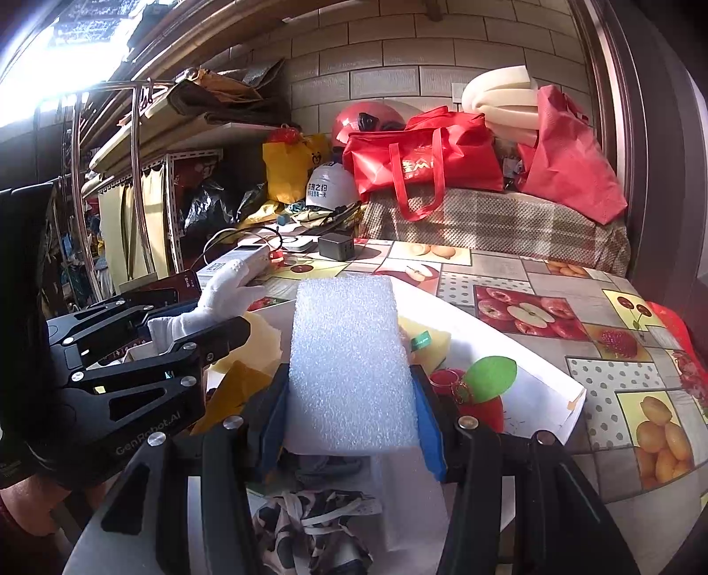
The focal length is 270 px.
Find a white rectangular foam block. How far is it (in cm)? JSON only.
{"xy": [350, 398], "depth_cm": 10.6}
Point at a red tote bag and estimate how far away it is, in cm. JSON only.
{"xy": [443, 146], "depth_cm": 51.0}
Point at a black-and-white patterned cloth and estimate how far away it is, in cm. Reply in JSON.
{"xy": [315, 515], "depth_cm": 8.9}
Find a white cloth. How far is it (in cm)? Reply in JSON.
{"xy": [225, 300], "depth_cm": 13.6}
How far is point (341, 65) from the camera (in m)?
0.744
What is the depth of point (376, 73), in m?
0.728
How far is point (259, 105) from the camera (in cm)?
77.4
